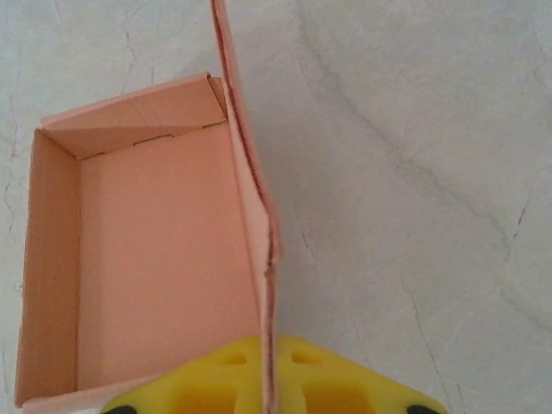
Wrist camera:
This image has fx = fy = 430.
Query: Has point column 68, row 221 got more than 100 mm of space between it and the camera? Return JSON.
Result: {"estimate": true}
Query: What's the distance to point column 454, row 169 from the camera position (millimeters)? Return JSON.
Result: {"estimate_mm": 242}
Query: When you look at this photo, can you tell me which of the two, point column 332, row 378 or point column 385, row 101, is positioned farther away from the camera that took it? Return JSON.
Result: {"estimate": "point column 385, row 101"}
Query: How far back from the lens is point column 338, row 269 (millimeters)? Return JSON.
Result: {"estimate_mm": 231}
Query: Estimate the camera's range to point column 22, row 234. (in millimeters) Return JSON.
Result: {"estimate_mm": 255}
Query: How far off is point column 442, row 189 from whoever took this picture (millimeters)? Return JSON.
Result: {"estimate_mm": 239}
